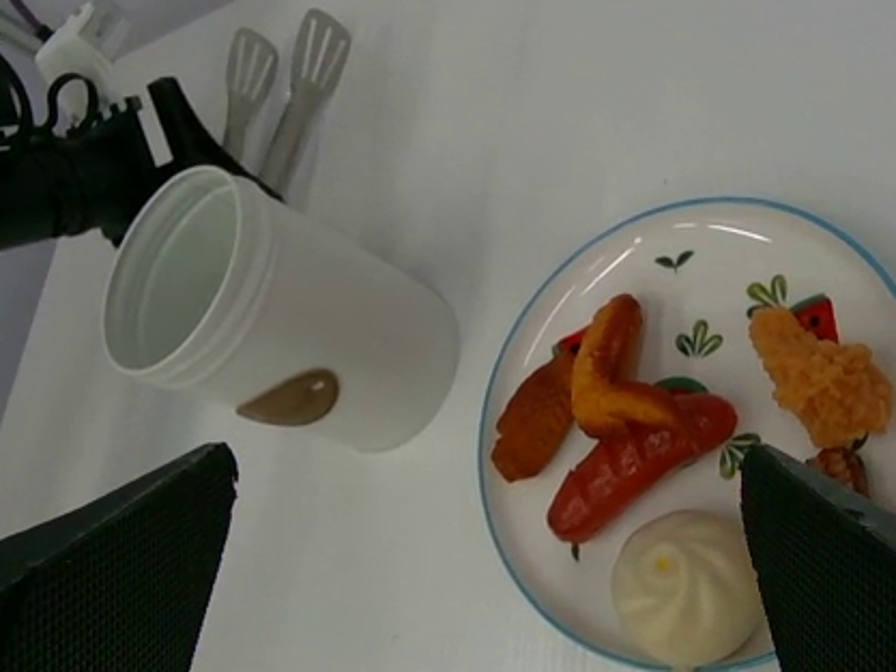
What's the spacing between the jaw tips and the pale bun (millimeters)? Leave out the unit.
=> 185
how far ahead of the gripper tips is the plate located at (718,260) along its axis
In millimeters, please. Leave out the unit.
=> 195
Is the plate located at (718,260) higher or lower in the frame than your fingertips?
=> higher
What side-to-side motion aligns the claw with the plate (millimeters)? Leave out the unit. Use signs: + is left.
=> -103
